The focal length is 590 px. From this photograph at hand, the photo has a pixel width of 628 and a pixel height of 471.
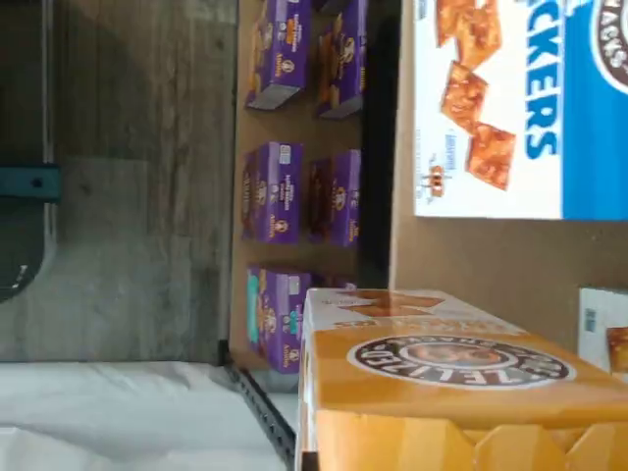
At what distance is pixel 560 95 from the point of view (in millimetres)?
237

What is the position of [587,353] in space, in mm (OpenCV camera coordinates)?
(176, 71, 396)

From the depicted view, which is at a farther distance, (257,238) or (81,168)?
(81,168)

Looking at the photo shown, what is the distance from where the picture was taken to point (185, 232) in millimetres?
1041

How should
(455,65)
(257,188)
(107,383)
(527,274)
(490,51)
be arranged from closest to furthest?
(490,51) < (455,65) < (527,274) < (257,188) < (107,383)

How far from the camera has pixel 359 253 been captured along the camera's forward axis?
420 mm

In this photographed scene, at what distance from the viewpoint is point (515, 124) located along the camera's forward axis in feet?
0.868

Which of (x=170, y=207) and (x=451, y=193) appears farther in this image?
(x=170, y=207)

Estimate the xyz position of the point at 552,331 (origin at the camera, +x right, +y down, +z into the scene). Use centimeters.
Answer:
(15.4, 5.7, 39.9)

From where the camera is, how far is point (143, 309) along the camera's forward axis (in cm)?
102.4

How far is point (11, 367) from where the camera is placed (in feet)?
3.117

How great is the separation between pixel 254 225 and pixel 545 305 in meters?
0.550

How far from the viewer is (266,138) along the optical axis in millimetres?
997

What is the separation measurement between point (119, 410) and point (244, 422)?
0.204 meters

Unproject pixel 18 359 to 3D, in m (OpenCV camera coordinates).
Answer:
(-0.494, 0.184, 0.968)

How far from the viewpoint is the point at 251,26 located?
0.987 metres

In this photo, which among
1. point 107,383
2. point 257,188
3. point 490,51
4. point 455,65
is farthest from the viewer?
point 107,383

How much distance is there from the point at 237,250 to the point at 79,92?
0.366m

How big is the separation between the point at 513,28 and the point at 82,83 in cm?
88.0

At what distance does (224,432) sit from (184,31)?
0.685 meters

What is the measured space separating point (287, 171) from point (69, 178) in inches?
16.06

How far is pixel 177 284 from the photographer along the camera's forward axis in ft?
3.410

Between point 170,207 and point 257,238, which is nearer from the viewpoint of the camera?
point 257,238
